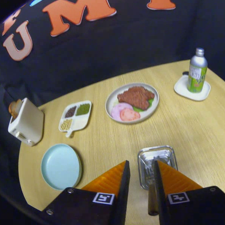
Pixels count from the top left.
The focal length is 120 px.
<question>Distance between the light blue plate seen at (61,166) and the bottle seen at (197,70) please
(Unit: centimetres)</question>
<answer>58.3 centimetres</answer>
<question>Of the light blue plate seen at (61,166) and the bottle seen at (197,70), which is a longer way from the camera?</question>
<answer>the light blue plate</answer>
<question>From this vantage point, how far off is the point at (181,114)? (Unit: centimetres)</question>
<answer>35.0 centimetres</answer>
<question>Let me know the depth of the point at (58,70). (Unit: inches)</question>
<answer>26.9 inches</answer>
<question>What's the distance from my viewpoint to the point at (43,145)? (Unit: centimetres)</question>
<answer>51.2 centimetres</answer>
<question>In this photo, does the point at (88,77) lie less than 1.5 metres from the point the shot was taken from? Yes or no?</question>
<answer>yes</answer>
